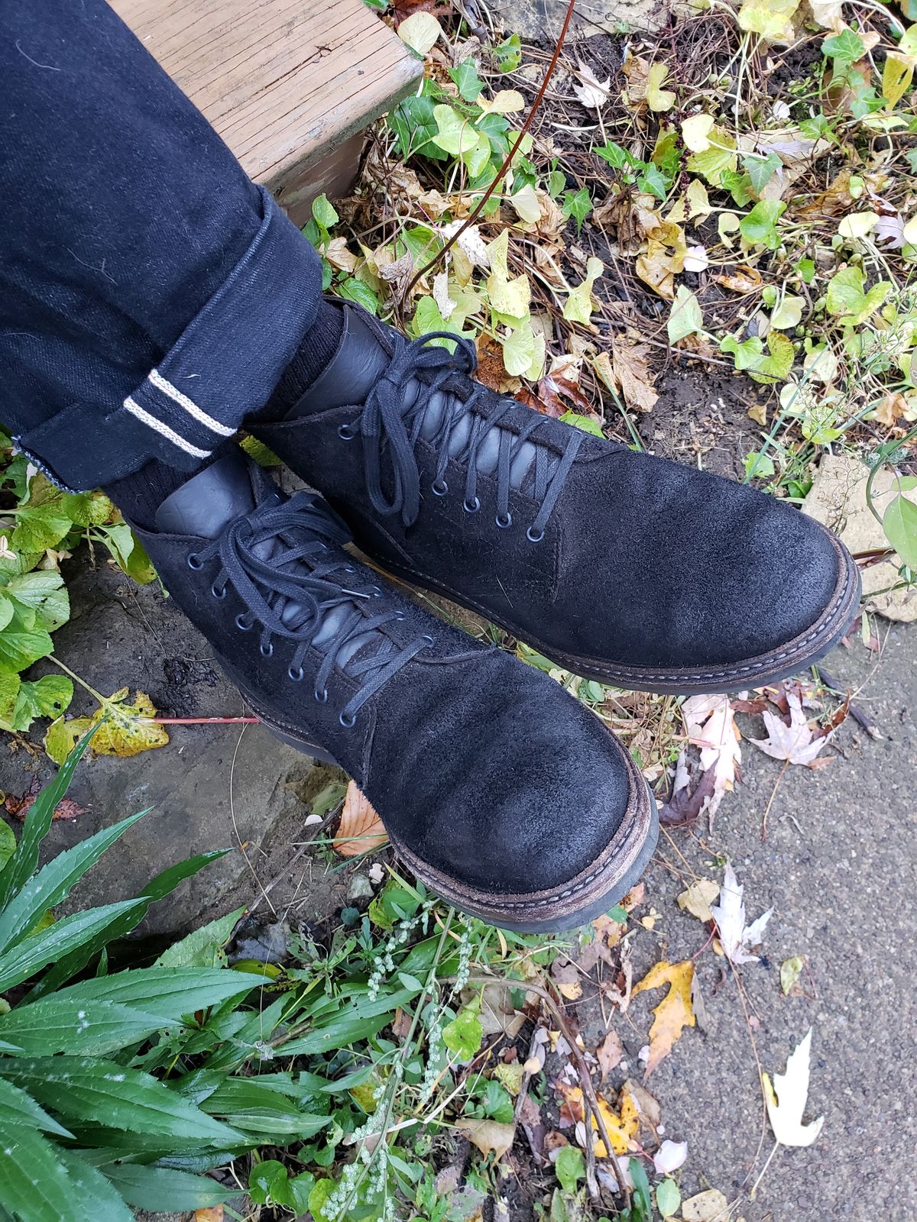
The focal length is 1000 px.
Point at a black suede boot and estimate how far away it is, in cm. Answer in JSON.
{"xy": [562, 527], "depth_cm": 52.3}
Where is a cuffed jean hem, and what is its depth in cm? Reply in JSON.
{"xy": [197, 370], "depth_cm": 40.1}
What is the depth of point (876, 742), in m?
0.685
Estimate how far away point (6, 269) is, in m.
0.375
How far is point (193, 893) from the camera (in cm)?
58.0
